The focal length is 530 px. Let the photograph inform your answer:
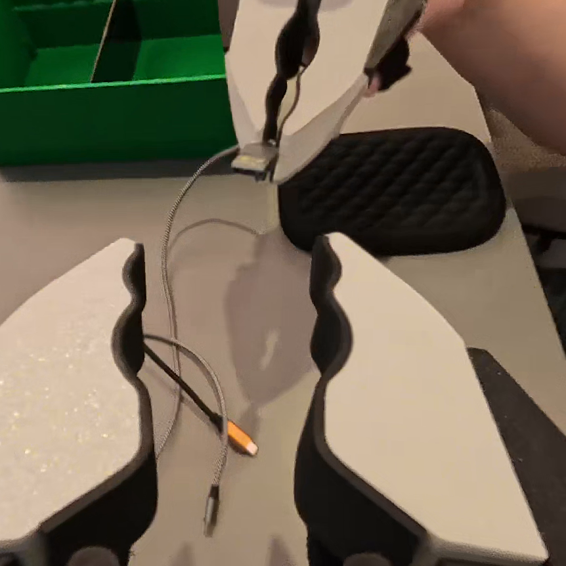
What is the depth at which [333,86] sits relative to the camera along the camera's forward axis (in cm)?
21.7

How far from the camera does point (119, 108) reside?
0.440 metres

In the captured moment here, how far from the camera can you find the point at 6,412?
75 mm

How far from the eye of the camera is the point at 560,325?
0.534 meters

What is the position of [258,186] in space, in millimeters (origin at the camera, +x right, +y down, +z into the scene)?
(-26, -91, 489)

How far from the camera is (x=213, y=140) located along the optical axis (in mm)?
485

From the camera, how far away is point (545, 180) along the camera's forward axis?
1.975 ft

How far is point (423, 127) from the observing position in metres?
0.489

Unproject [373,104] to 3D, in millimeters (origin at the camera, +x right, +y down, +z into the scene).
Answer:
(86, -180, 533)

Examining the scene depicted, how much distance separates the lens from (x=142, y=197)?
488 mm

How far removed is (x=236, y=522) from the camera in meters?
0.348
